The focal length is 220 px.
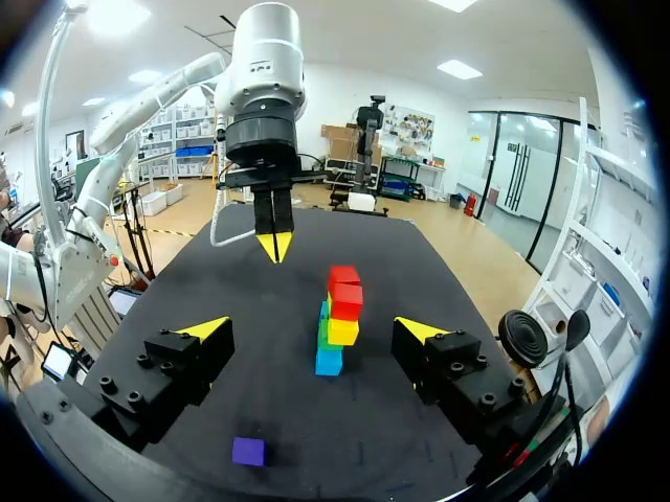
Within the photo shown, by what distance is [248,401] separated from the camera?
20.2 cm

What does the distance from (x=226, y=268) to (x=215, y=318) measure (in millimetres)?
139

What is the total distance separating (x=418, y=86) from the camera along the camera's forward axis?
3.36 metres

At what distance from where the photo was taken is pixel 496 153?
9.830 feet

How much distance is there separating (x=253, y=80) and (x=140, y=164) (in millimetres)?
3056

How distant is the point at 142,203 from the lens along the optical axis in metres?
2.27

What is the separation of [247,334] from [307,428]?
16.3 centimetres

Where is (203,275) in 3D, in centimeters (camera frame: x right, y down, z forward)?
(-23.2, 6.4, 39.4)

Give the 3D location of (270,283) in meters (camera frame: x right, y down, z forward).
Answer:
(-0.093, 0.076, 0.403)

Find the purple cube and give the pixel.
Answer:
(249, 451)

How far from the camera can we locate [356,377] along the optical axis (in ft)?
0.82

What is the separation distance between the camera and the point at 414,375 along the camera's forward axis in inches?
2.86

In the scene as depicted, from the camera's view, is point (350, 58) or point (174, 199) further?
point (350, 58)

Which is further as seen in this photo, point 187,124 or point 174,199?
point 187,124

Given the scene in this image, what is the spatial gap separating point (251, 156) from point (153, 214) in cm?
312.2

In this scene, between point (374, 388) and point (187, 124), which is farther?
point (187, 124)

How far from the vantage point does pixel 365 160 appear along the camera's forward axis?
8.004 ft

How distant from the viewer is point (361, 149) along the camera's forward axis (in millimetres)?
2416
